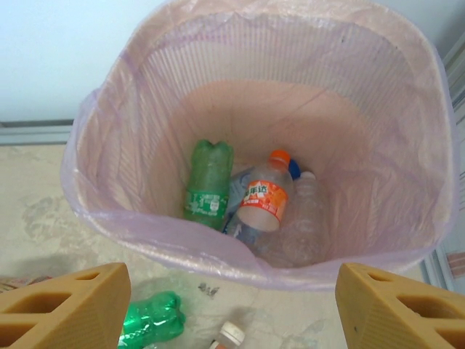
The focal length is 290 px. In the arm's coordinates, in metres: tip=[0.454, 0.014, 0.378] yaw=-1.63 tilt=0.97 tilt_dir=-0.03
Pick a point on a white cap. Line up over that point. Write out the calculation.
White cap: at (229, 330)
Where the gripper would land: (247, 316)
Gap right in the picture ≈ -0.023 m
Gap up in the picture ≈ -0.017 m
Picture right, in the arm's axes = (cos(yaw), sin(yaw)) = (cos(-1.63), sin(-1.63)) = (-0.059, -0.998)
Picture up, in the arm's axes = (-sin(yaw), cos(yaw)) = (0.998, -0.059)
Move = gap right × picture right + gap up × picture up = -0.023 × (-0.059, -0.998) + (-0.017) × (0.998, -0.059) = (-0.016, 0.024) m
Target = tip + move = (0.454, 0.014) + (-0.016, 0.024) = (0.438, 0.038) m
Distance to move = √((-0.016)² + 0.024²) = 0.029 m
Lined up to begin with (within 0.02 m)? 0.029 ≥ 0.02, so no
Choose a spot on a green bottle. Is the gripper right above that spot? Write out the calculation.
Green bottle: at (207, 195)
Where the gripper would land: (247, 316)
Gap right in the picture ≈ -0.046 m
Gap up in the picture ≈ 0.137 m
Picture right, in the arm's axes = (cos(yaw), sin(yaw)) = (cos(-1.63), sin(-1.63)) = (-0.059, -0.998)
Picture up, in the arm's axes = (-sin(yaw), cos(yaw)) = (0.998, -0.059)
Move = gap right × picture right + gap up × picture up = -0.046 × (-0.059, -0.998) + 0.137 × (0.998, -0.059) = (0.139, 0.038) m
Target = tip + move = (0.454, 0.014) + (0.139, 0.038) = (0.593, 0.052) m
Distance to move = √(0.139² + 0.038²) = 0.144 m
Lined up (within 0.02 m)? 0.144 ≥ 0.02, so no
